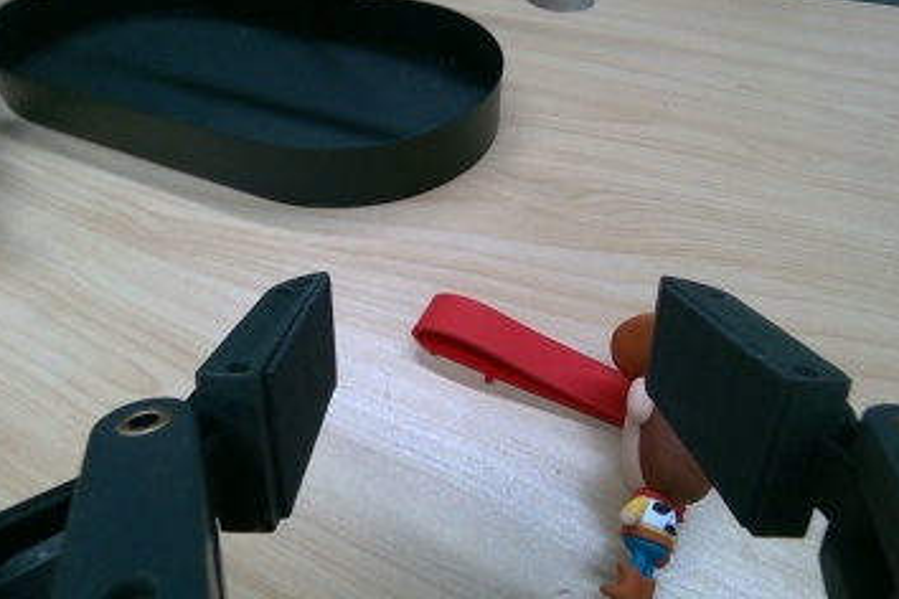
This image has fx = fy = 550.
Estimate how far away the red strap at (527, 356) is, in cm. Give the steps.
Actual size ≈ 1.8 cm
Opposite edges: (513, 385), (539, 333)
Size in pixels = √((539 - 513)² + (385 - 333)²) = 58 px
Depth = focal length × actual size / size in pixels = 550 × 1.8 / 58 = 17.1 cm
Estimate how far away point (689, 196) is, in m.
0.24
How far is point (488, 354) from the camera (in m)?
0.18
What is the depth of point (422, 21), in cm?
31.3
